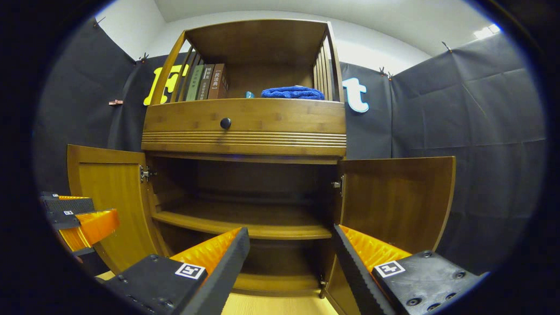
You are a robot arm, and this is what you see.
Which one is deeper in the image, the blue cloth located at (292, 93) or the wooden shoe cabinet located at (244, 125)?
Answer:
the blue cloth
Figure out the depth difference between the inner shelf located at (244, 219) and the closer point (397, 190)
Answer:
0.325 m
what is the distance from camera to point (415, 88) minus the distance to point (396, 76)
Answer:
-0.175 m
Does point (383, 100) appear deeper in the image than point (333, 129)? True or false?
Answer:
true
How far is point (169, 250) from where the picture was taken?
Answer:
0.413 m
